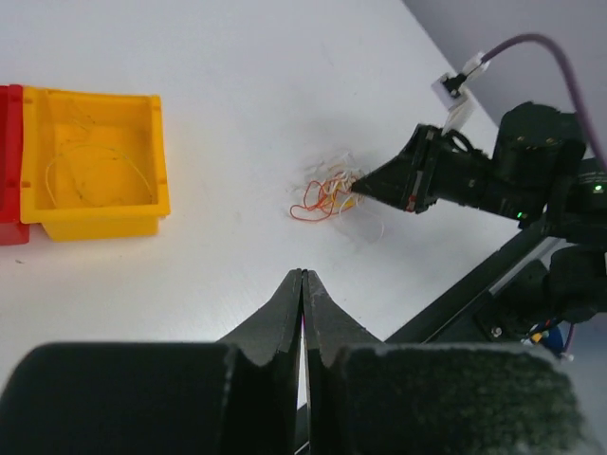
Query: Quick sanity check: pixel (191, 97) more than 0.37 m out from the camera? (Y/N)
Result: Y
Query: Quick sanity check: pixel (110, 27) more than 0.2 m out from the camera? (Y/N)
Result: Y
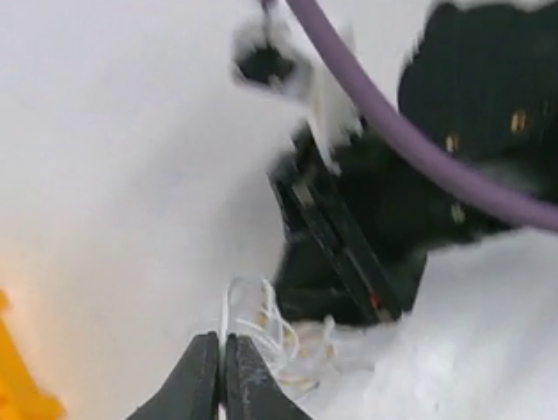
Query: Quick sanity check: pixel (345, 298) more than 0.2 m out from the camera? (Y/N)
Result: Y
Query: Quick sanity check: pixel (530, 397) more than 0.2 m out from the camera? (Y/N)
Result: Y
